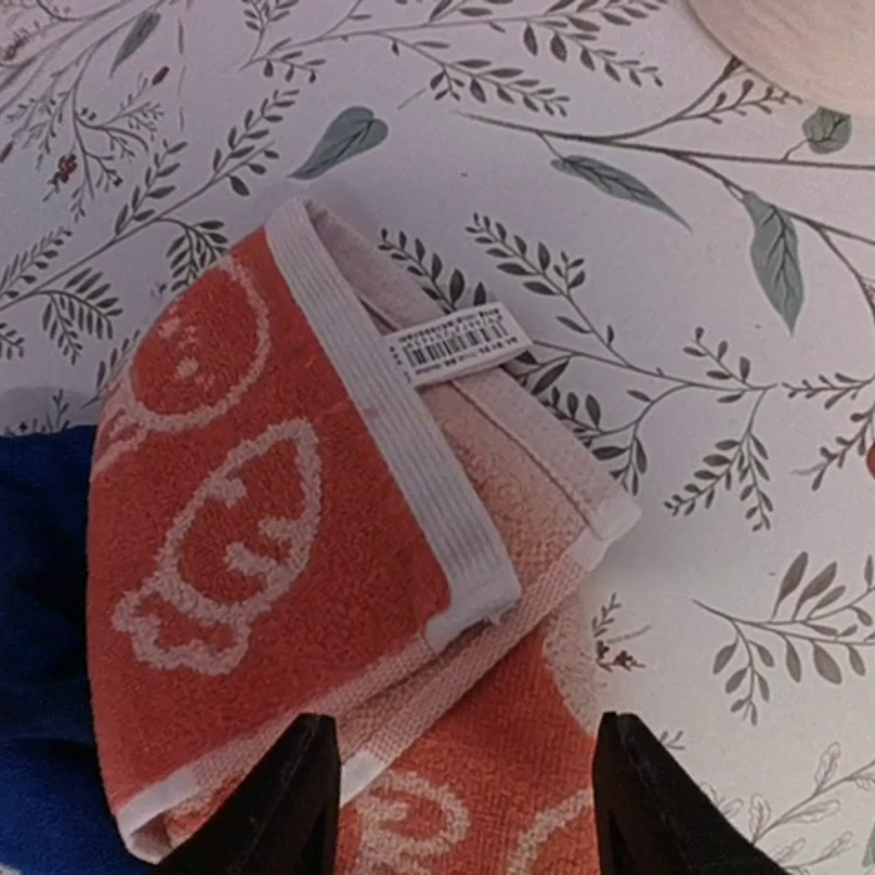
> What is the lateral distance, with direction, from the gripper tips to the towel near 334,538?
A: 2.8 centimeters left
B: 2.8 centimeters right
A
> Using the camera on my hand, how far up or down is the towel near 334,538 from where I point?
1.2 centimeters up
> Checking: how far is the towel near 334,538 from my camera right now?
A: 19.5 centimeters
B: 12.7 centimeters
B
